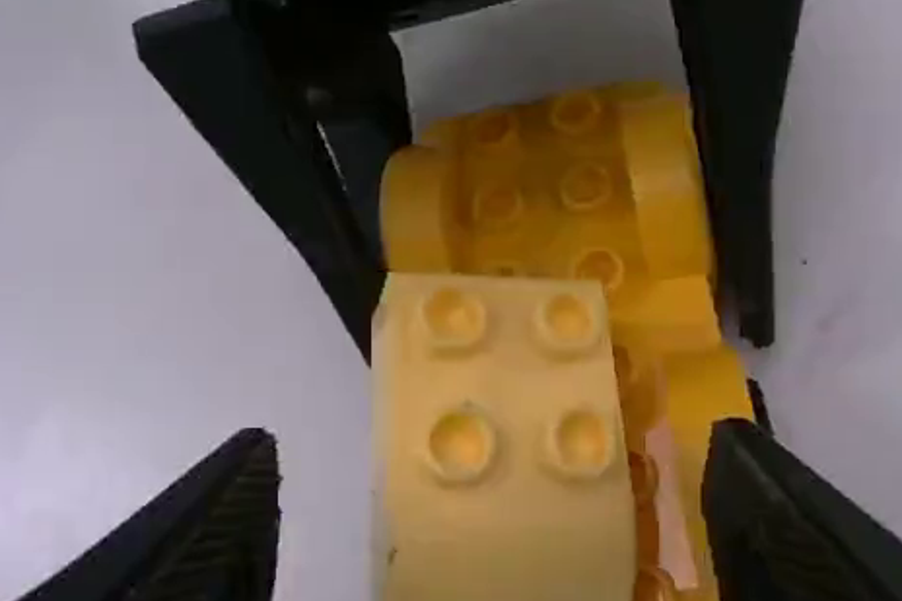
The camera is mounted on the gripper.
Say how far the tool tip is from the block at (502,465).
0.2 cm.
